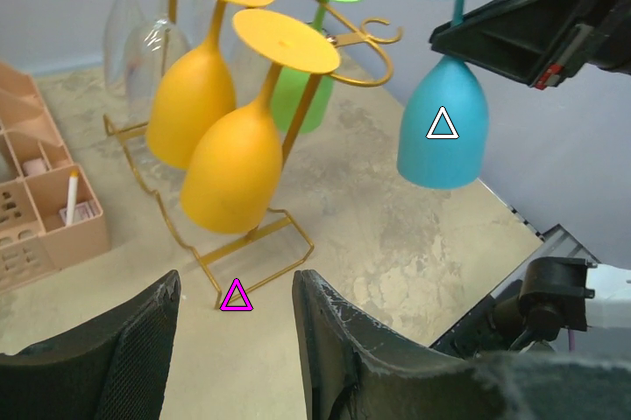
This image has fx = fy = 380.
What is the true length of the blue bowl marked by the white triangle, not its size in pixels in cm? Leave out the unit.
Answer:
11.4
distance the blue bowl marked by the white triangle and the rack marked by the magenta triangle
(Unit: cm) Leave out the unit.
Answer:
32.3
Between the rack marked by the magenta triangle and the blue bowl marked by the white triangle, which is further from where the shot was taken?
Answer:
rack
